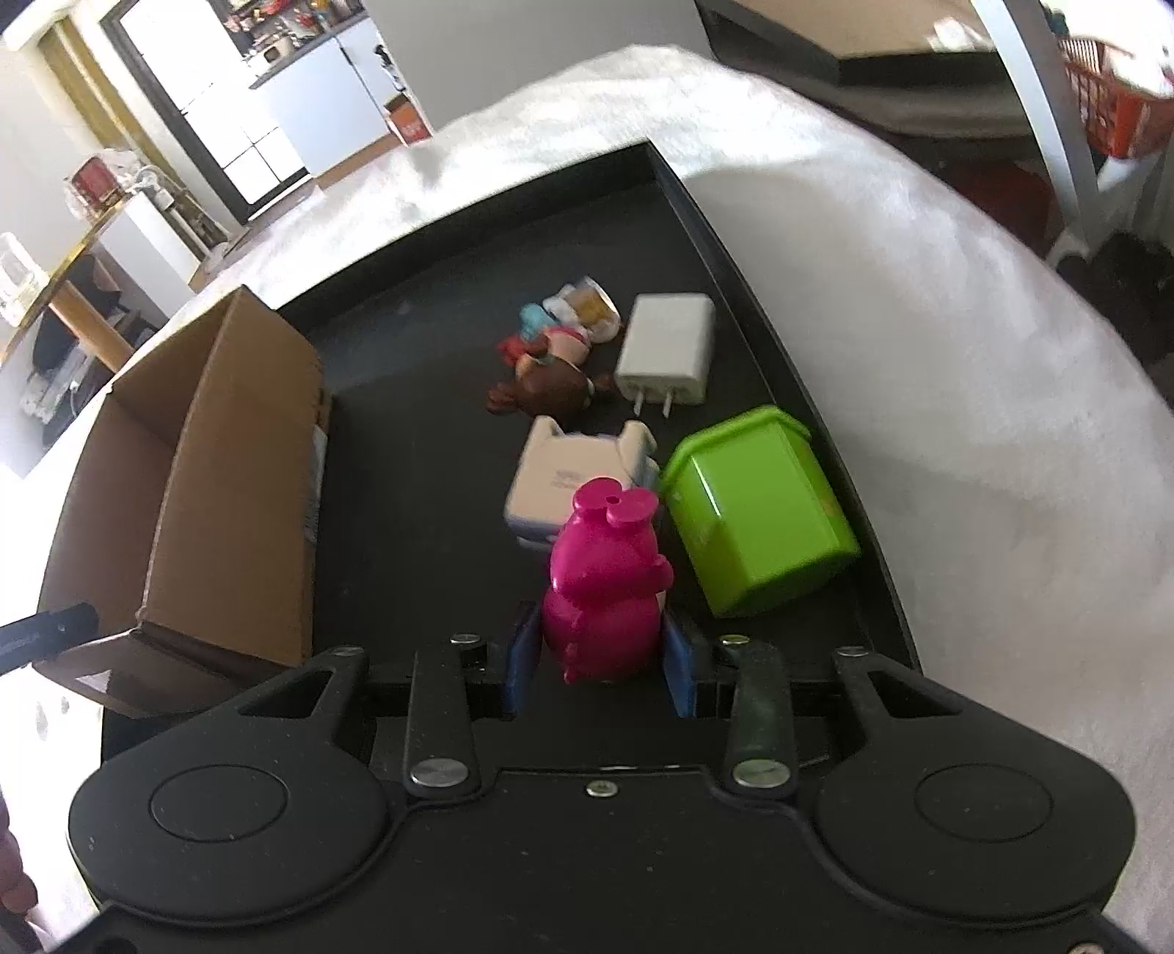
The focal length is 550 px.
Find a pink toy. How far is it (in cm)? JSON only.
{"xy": [609, 571], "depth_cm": 11.1}
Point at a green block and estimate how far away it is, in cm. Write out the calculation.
Pixel: (748, 494)
Edges: (683, 542), (826, 480)
Span in the image = sqrt((826 - 683)**2 + (542 - 480)**2) = 156 px
Real span ~ 4.4 cm
Depth = focal length * real span / span in the image = 550 * 4.4 / 156 = 15.5 cm
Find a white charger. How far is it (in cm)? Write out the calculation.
Pixel: (666, 352)
Edges: (621, 351), (710, 357)
Span in the image = sqrt((710 - 621)**2 + (357 - 351)**2) = 89 px
Real span ~ 3.5 cm
Depth = focal length * real span / span in the image = 550 * 3.5 / 89 = 21.6 cm
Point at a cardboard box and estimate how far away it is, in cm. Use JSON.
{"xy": [189, 514], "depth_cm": 15.5}
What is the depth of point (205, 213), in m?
2.16
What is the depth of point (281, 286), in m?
0.47
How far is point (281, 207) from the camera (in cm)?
226.6
